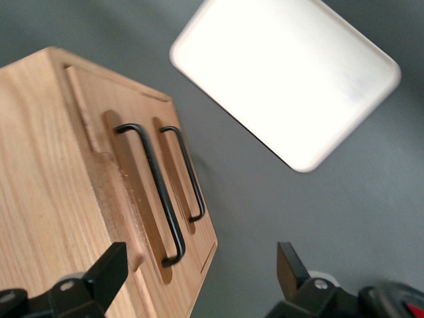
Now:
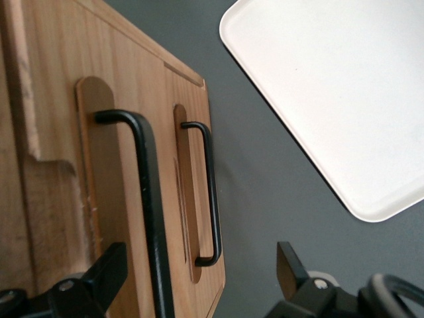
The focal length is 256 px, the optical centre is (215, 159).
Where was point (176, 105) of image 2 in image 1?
[154, 118]
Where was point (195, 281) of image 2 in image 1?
[192, 232]
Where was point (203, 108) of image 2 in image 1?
[173, 117]
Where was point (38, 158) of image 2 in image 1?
[99, 151]
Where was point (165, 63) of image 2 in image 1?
[142, 92]
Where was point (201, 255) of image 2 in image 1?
[192, 215]
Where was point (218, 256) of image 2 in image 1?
[203, 213]
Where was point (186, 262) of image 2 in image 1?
[183, 219]
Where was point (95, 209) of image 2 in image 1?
[126, 175]
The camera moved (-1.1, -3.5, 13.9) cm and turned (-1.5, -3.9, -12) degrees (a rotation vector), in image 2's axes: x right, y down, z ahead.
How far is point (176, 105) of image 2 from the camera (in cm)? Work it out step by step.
In image 1: (154, 118)
Lens distortion: small
With the camera's turn undone = (154, 118) rotated by (1.5, 3.9, 12) degrees = (182, 102)
Disparity in x = 182 - 176 = 6 px, too small to triangulate
Estimated depth ≈ 28.3 cm
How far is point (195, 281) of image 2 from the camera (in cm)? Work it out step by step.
In image 1: (192, 232)
Lens distortion: small
With the camera's turn undone = (192, 232) rotated by (1.5, 3.9, 12) degrees = (196, 220)
Disparity in y = 220 - 281 = -61 px
Pixels from centre = 220 - 159 = 61 px
Depth = (focal length · move down - pixels from centre · move ahead) / disparity = (256 · (-3.5) - 61 · 13.9) / (-61) = (-896 - 847.9) / (-61) = -1743.9 / (-61) = 28.6 cm
